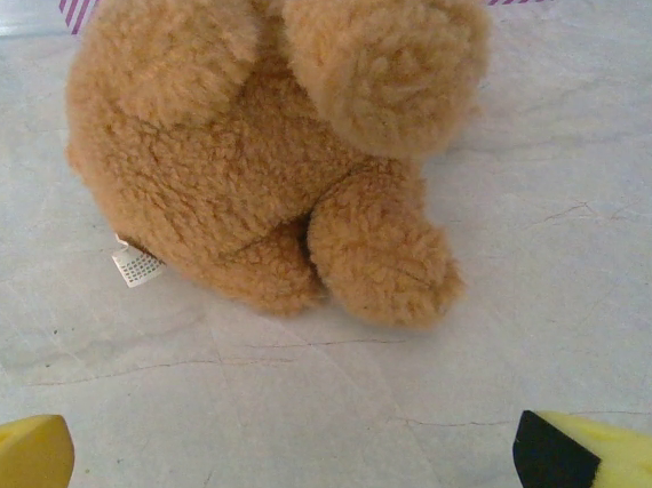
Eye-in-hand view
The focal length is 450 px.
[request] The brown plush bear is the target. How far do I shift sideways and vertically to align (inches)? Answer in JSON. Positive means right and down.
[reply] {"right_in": -1, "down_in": -2}
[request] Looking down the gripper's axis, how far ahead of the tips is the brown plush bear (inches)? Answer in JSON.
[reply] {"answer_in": 3}
